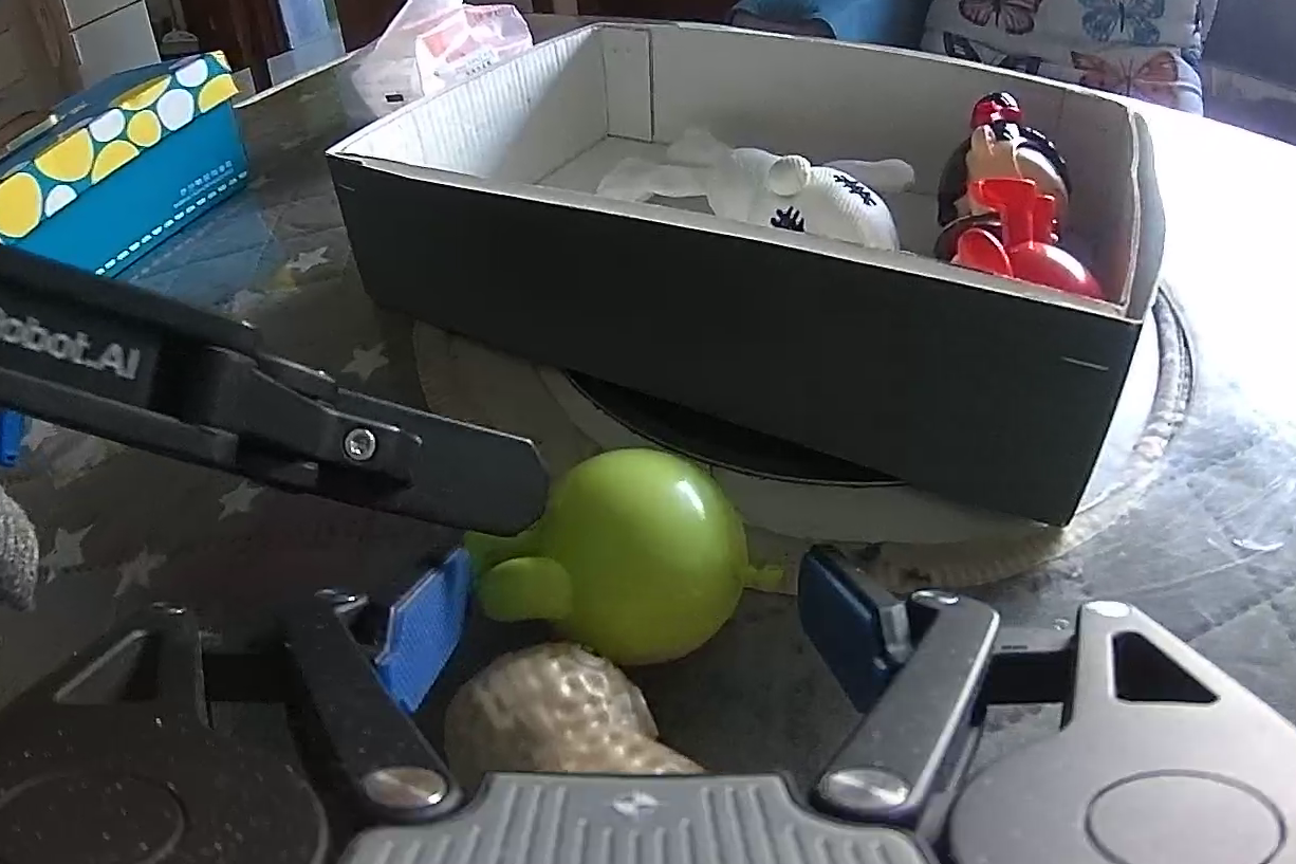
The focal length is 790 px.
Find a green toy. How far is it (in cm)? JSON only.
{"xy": [647, 557], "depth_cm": 15.0}
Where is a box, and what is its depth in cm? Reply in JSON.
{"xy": [742, 325], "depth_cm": 21.5}
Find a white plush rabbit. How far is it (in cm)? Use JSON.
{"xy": [795, 192], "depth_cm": 26.2}
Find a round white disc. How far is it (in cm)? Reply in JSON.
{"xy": [848, 504], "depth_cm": 21.7}
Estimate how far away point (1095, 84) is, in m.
1.239
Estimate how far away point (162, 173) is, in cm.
39.6
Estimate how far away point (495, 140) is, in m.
0.360
